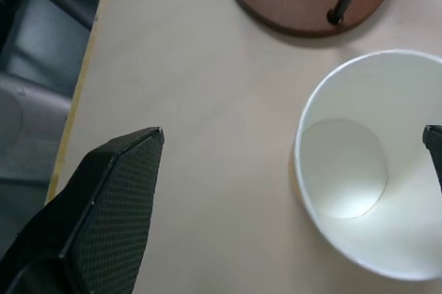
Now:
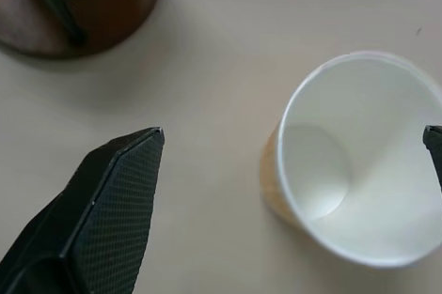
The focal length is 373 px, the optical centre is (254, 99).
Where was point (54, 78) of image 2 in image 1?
[298, 45]
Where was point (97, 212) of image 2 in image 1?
on the gripper
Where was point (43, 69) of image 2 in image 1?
[288, 37]
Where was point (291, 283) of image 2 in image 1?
out of view
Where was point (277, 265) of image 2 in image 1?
out of view
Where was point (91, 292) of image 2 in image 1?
on the gripper
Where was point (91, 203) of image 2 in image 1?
on the gripper
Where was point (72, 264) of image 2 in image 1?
on the gripper
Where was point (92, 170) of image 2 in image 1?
on the gripper
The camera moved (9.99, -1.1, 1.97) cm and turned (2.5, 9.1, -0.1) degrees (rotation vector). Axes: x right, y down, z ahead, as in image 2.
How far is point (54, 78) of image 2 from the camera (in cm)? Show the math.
Match in image 1: (298, 45)
Lens distortion: small
Without the rotation = (298, 45) rotated by (-2.5, -9.1, 0.1) degrees = (239, 62)
Parallax in x = 239 - 54 = 185 px
Pixels from centre = 239 - 254 = -15 px
Depth = (focal length * move right - pixels from centre * move ahead) / parallax = (373 * 9.99 - (-15) * 1.97) / 185 = (3726.27 - (-29.55)) / 185 = 3755.82 / 185 = 20.3 cm
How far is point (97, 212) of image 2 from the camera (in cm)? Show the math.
Match in image 1: it moves with the camera, so can't triangulate
Depth by eye: about 6.3 cm
